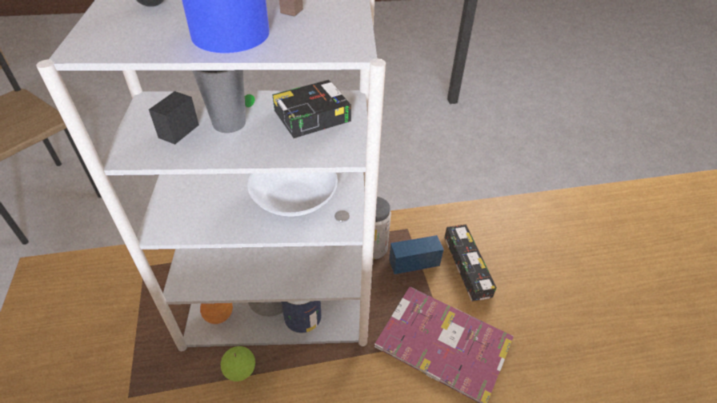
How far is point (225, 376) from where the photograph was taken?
34.29 inches

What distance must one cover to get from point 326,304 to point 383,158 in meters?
1.75

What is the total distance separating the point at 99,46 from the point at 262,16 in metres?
0.18

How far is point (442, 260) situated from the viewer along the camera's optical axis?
109.8cm

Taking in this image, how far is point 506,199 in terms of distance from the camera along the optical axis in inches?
48.74

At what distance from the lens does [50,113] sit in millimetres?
2147

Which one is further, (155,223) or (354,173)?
(354,173)

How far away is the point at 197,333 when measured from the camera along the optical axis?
0.95 metres

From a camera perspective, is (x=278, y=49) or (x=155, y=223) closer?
(x=278, y=49)

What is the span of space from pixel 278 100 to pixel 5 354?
0.74m

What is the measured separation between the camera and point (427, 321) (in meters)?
0.97

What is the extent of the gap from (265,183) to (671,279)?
90.5 centimetres

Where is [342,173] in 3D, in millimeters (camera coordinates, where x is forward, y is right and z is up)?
(841, -27, 49)

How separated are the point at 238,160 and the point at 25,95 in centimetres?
215.5

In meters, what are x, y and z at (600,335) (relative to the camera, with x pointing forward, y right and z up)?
(0.975, 0.481, -0.267)

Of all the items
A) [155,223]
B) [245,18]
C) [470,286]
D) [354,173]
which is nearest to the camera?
[245,18]

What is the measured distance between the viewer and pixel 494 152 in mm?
2745

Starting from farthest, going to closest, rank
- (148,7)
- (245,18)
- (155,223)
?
(155,223) > (148,7) > (245,18)

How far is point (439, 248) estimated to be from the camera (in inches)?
41.22

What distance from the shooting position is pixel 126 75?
71.0cm

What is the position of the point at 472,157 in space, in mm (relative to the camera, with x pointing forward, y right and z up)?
(2712, 631, 246)

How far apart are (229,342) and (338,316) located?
215 mm

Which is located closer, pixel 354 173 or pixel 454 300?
pixel 354 173
